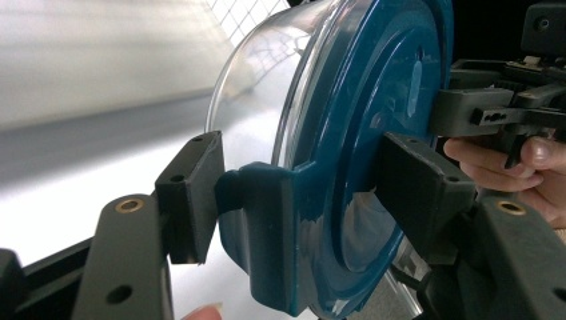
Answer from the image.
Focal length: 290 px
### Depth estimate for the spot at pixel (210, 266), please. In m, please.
about 0.275 m

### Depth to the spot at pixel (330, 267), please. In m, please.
about 0.101 m

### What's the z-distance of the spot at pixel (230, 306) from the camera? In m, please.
about 0.271 m

